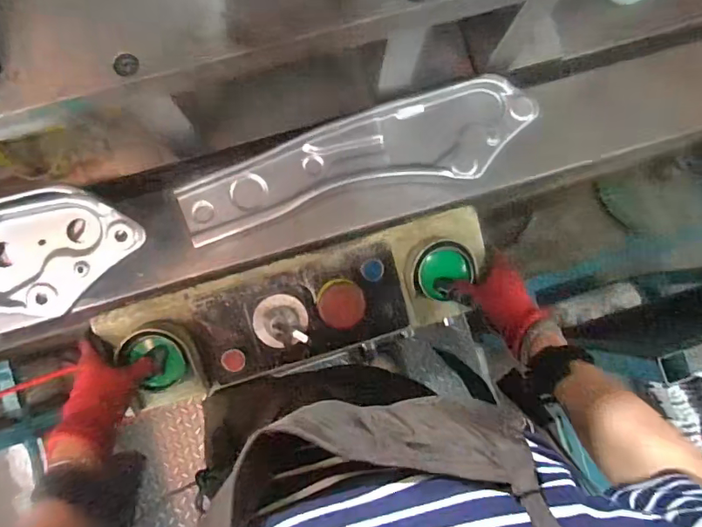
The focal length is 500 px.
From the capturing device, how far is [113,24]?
0.413 m

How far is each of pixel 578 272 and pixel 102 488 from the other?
159.8 cm

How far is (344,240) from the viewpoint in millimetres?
639

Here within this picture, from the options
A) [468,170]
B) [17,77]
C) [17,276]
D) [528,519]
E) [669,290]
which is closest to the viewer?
[528,519]

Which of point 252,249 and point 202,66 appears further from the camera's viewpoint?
point 252,249

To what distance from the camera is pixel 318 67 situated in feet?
1.961

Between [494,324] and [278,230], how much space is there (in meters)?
0.280

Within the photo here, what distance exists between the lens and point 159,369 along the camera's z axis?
23.56 inches

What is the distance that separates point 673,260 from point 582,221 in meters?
0.312

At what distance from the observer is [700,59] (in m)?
0.747

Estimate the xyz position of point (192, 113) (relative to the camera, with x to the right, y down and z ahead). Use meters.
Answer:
(-0.179, -0.168, 0.568)

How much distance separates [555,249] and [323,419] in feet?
5.216

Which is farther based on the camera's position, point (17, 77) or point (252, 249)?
point (252, 249)

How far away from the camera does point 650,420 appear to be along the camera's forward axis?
445 mm

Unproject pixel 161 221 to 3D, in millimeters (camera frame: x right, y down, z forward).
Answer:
(-227, -51, 606)

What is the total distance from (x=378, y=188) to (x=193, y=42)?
0.937 feet

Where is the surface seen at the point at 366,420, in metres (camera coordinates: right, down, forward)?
(0.010, 0.102, 0.326)

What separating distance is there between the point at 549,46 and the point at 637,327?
1.360 meters

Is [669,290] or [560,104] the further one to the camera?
[669,290]

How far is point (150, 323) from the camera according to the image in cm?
61.9

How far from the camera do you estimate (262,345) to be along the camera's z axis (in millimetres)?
641

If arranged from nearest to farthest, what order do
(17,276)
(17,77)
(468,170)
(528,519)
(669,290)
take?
(528,519), (17,77), (17,276), (468,170), (669,290)

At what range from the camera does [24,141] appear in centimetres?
57.8
